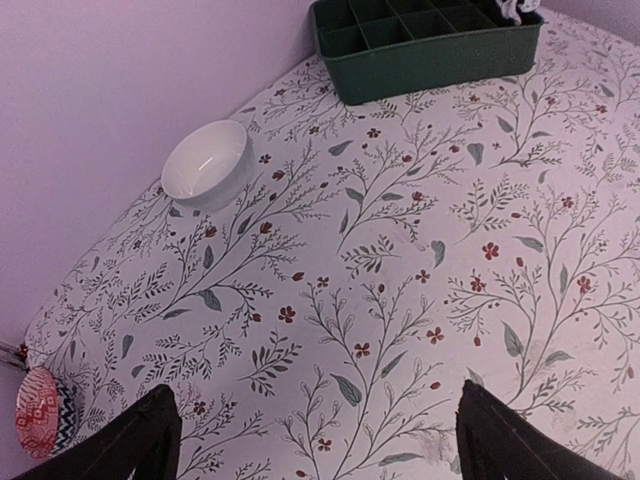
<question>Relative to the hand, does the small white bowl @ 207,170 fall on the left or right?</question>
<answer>Left</answer>
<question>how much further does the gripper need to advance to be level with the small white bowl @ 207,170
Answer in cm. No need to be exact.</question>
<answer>~34 centimetres</answer>
